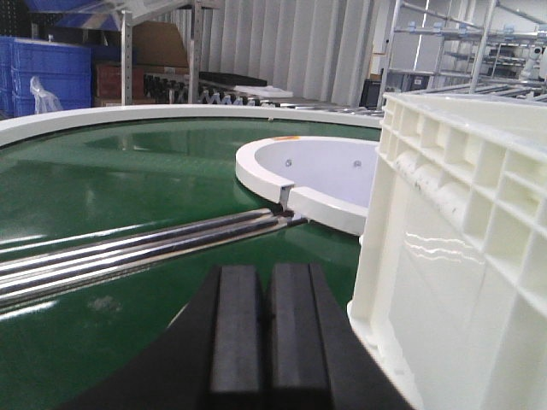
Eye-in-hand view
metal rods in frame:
yes
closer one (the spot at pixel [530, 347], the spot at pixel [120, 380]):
the spot at pixel [120, 380]
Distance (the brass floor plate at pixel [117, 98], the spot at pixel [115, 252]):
no brass floor plate visible
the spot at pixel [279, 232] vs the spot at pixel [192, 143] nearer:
the spot at pixel [279, 232]
